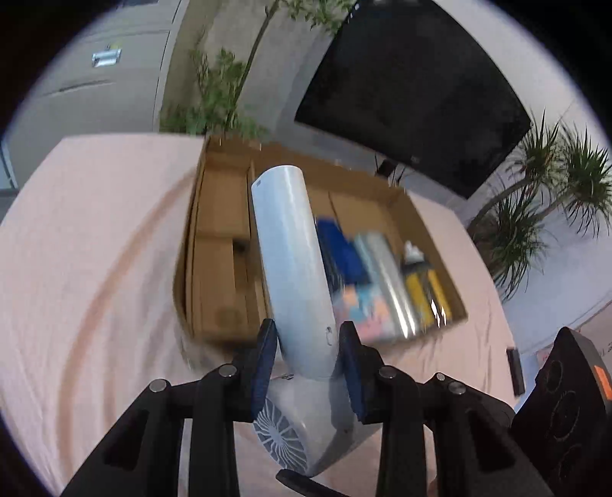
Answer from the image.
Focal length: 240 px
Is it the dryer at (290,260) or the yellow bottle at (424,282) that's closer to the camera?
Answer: The dryer.
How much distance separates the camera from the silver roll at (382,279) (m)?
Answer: 0.282 m.
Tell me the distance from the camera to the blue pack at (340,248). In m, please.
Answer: 0.285 m.
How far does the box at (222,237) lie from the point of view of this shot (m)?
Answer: 0.266 m.
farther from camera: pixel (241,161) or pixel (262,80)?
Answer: Pixel (262,80).
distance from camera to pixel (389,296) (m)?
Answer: 0.269 m.
